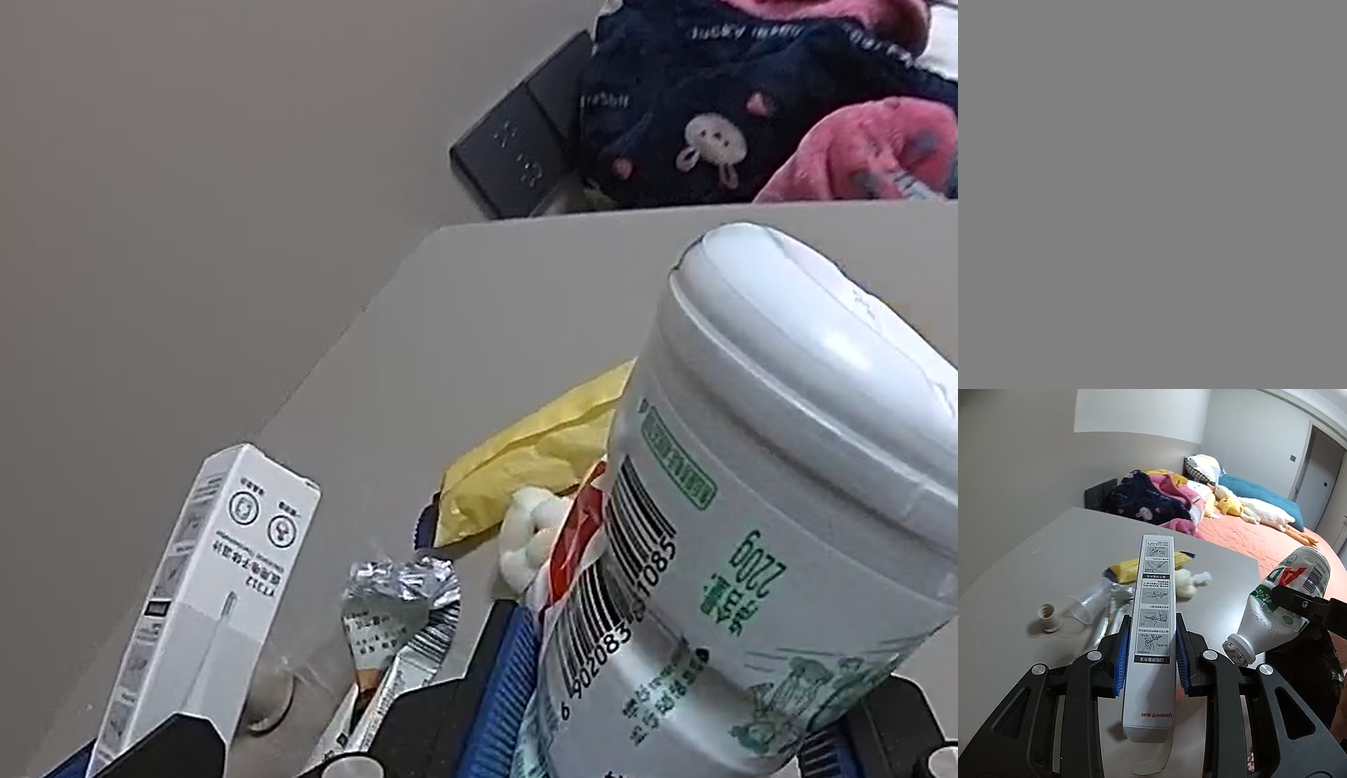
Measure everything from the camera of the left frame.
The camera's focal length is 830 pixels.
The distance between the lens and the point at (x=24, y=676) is 46.2 cm.
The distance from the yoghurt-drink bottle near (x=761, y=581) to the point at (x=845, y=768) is 2.5 cm.
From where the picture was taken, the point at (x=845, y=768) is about 7.4 cm away.
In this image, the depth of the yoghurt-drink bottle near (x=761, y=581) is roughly 7.1 cm.
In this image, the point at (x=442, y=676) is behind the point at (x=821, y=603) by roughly 21.9 cm.
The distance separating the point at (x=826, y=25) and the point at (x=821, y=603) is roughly 50.3 cm.
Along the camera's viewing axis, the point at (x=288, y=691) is 33.6 cm out.
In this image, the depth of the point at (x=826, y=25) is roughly 46.1 cm.
